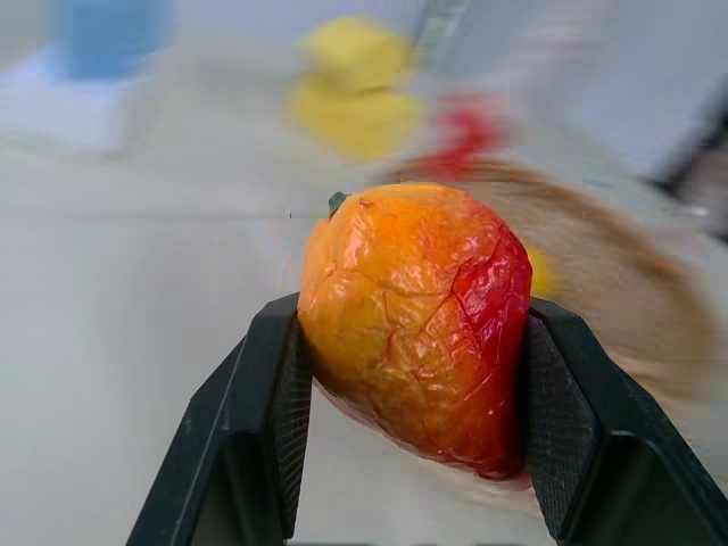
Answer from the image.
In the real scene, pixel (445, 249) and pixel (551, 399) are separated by 1.2 in, point to point.
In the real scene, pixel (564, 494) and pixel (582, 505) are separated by 0.1 in, point to point.
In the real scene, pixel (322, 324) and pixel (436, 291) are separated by 0.8 in, point to point.
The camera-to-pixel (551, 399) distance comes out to 2.8 in.
